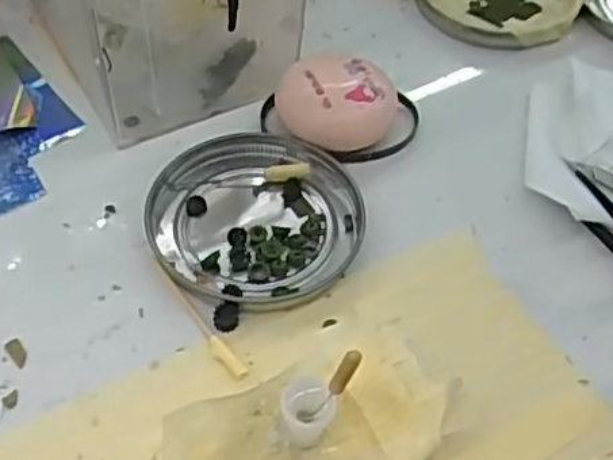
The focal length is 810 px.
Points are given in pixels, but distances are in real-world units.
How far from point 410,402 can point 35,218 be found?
16.2 cm

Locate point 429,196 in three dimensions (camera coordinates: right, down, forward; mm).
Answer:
(49, -13, 322)

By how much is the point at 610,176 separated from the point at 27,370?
231 mm

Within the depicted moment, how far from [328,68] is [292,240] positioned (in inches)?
2.99

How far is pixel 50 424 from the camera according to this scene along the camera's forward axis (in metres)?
0.256

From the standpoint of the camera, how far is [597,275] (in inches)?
11.81

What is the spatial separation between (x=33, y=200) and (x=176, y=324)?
8.2cm

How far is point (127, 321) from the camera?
280mm

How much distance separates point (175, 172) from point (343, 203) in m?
0.066

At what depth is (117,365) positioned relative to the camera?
0.883 feet

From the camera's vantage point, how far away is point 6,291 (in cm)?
28.5

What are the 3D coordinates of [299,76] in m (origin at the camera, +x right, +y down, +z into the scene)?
(-0.003, -0.062, 0.329)

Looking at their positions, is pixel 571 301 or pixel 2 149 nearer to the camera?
pixel 571 301

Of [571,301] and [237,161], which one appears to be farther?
[237,161]

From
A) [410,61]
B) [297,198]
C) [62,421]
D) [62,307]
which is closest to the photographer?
[62,421]

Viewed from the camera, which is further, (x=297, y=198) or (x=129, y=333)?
(x=297, y=198)

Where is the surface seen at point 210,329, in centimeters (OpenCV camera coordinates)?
(-3.3, 3.4, 27.7)

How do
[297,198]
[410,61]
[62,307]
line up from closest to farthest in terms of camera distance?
[62,307] → [297,198] → [410,61]

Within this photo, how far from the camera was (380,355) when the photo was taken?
0.783 feet

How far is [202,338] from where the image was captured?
10.85 inches

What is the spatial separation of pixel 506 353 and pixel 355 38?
17.2 centimetres

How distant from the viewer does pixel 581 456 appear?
25.8 cm

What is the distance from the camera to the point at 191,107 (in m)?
0.340
